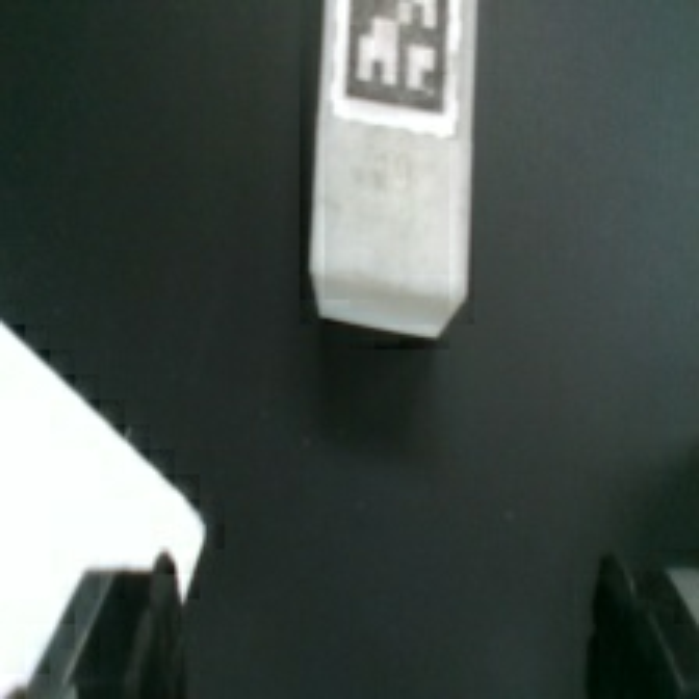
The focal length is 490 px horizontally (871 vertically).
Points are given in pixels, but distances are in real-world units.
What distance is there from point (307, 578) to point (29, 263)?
0.08 metres

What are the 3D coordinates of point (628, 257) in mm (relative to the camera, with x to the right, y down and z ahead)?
(69, -12, 125)

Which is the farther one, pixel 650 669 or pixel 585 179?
pixel 585 179

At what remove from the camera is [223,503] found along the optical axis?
0.12 metres

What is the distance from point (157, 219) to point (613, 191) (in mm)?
115

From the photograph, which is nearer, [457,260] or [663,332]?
[457,260]

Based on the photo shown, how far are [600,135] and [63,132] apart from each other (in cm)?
13.7

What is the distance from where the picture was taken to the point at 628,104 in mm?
128

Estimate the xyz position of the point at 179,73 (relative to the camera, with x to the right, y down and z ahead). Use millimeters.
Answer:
(-45, -39, 127)

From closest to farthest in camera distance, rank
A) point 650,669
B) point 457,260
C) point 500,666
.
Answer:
1. point 650,669
2. point 457,260
3. point 500,666

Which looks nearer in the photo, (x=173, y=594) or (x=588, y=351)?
(x=173, y=594)

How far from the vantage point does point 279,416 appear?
0.396 ft

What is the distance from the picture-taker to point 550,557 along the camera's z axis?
119 mm

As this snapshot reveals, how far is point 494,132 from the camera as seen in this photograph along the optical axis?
12.7 centimetres

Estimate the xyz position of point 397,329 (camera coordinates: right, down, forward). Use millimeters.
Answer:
(11, -2, 120)

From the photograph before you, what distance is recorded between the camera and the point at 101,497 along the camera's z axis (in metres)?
0.12

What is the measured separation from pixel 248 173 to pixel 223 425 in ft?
0.12

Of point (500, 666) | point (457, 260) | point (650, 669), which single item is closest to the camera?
point (650, 669)

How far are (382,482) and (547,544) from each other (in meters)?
0.04

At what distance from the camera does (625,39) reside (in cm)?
12.9

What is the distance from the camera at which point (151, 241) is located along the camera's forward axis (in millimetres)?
124

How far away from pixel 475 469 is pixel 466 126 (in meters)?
0.05

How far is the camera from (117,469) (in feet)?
0.39
